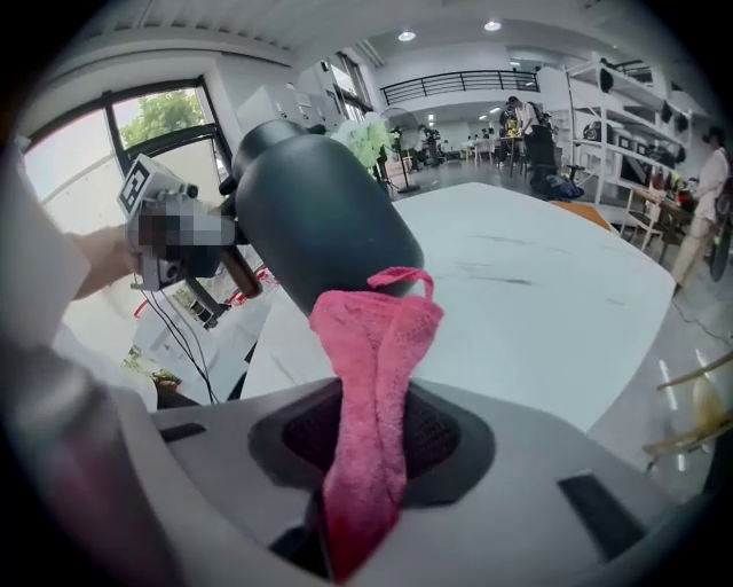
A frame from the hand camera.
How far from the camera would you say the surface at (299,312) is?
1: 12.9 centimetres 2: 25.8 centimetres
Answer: 2
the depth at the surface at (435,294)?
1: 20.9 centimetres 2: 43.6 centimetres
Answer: 1
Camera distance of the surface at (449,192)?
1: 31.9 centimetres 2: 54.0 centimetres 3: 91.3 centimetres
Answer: 2
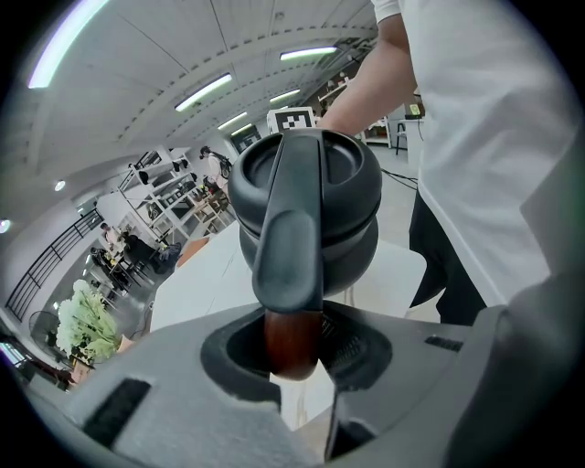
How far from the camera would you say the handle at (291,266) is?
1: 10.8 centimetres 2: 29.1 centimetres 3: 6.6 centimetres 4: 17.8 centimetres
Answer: 3
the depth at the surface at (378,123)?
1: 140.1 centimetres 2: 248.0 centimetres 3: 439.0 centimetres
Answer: 2
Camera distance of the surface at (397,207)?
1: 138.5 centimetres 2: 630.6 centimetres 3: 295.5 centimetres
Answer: 1
